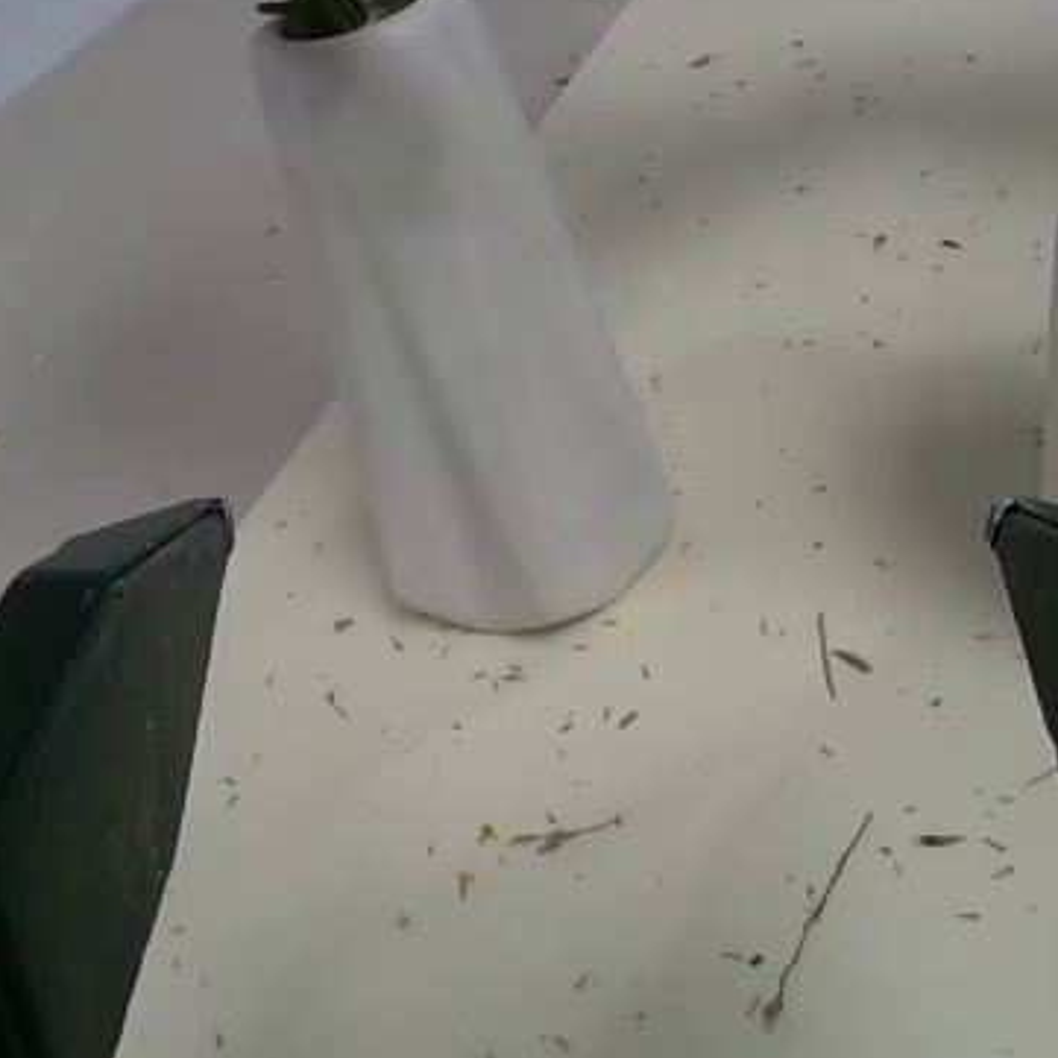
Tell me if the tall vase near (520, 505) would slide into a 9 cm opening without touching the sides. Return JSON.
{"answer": true}
